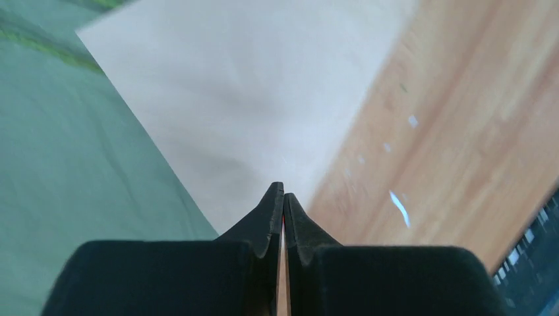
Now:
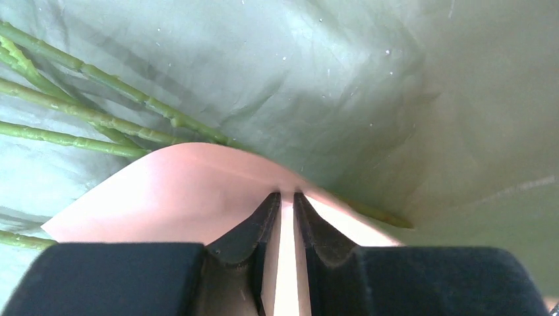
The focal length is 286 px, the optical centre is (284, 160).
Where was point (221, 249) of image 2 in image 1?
on the gripper
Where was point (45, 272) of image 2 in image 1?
on the gripper
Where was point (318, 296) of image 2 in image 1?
on the gripper
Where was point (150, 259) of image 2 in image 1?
on the gripper
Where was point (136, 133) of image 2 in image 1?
out of view
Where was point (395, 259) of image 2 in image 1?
on the gripper
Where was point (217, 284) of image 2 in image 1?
on the gripper
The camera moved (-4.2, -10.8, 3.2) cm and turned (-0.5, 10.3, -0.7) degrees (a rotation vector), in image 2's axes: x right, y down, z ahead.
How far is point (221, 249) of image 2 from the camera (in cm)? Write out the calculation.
Match in image 1: it moves with the camera, so can't triangulate
Depth: about 7.4 cm
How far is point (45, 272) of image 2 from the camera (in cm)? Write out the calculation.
Match in image 1: it moves with the camera, so can't triangulate
Depth: about 3.2 cm
